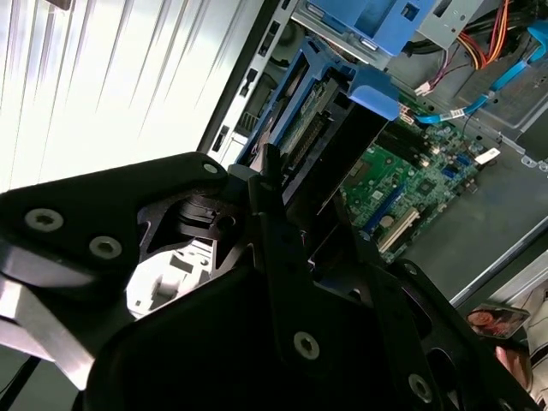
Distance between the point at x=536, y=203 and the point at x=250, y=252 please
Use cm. ~41.1cm
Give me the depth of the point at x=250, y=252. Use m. Maybe 0.094m.
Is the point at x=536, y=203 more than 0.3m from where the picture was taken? yes
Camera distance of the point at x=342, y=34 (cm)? 25.8cm.
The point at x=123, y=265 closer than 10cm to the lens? yes
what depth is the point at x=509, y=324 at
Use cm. Roughly 64.2cm.
